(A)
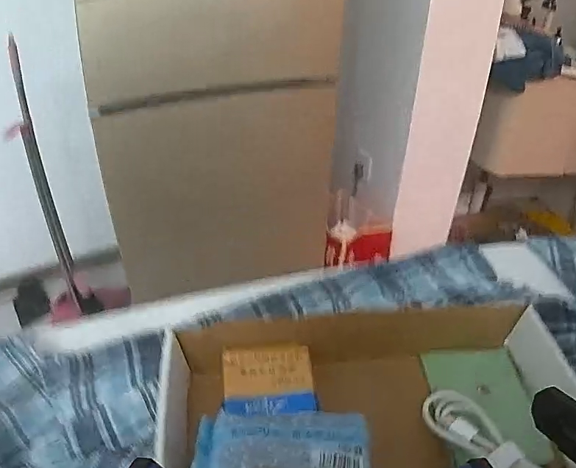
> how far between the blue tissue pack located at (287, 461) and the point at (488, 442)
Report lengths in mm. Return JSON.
{"value_mm": 129}
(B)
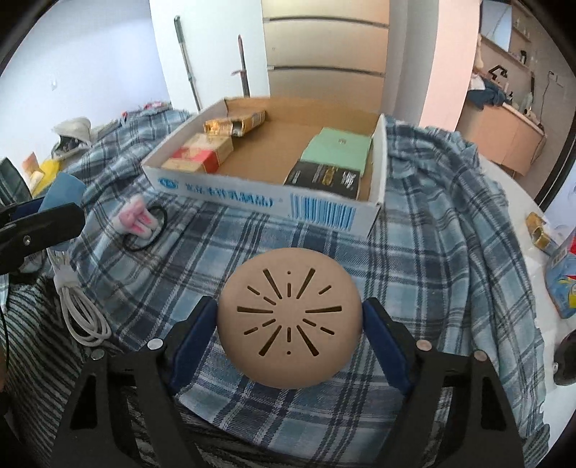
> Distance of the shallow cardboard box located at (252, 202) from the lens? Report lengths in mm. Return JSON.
{"value_mm": 185}
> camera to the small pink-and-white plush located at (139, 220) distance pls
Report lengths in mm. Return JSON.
{"value_mm": 179}
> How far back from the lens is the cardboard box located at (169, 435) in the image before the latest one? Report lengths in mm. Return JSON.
{"value_mm": 202}
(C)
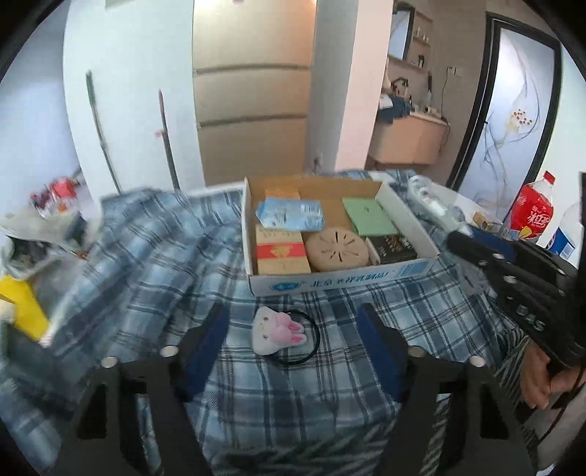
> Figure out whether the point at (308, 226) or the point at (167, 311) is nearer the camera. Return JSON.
{"value": "point at (167, 311)"}
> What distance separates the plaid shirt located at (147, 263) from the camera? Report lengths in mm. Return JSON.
{"value_mm": 230}
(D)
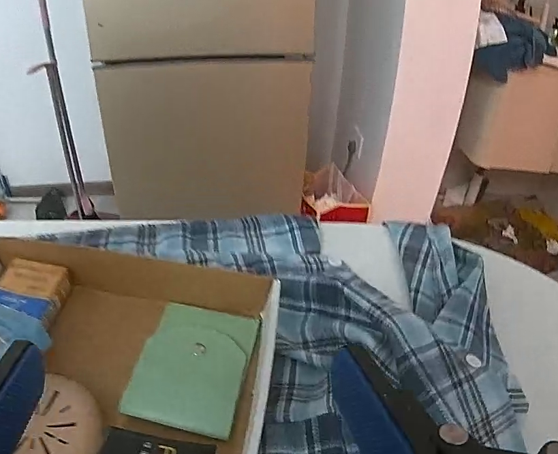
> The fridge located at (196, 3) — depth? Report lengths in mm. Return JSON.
{"value_mm": 816}
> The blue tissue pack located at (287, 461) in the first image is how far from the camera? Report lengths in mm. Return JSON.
{"value_mm": 178}
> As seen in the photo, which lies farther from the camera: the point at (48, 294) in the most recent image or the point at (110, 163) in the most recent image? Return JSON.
{"value": "point at (110, 163) in the most recent image"}
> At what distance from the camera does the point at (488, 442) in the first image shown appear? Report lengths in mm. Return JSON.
{"value_mm": 225}
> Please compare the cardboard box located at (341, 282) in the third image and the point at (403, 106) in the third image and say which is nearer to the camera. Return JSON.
{"value": "cardboard box located at (341, 282) in the third image"}
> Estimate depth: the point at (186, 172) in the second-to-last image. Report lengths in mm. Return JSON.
{"value_mm": 1406}
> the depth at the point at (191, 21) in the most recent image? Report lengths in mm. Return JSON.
{"value_mm": 839}
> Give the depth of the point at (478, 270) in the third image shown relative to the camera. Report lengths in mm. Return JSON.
{"value_mm": 132}
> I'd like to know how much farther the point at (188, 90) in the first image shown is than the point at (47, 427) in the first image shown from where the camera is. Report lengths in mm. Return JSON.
{"value_mm": 633}
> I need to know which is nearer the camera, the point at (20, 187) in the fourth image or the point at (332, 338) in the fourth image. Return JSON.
{"value": "point at (332, 338) in the fourth image"}
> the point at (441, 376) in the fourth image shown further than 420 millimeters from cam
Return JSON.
{"value": false}
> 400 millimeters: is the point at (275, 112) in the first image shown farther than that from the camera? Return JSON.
{"value": true}
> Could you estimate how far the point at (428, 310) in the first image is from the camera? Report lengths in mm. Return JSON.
{"value_mm": 276}
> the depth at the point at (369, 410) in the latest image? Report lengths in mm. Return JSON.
{"value_mm": 88}
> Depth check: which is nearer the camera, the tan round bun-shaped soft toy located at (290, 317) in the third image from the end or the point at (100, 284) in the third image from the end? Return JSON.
{"value": "tan round bun-shaped soft toy located at (290, 317) in the third image from the end"}
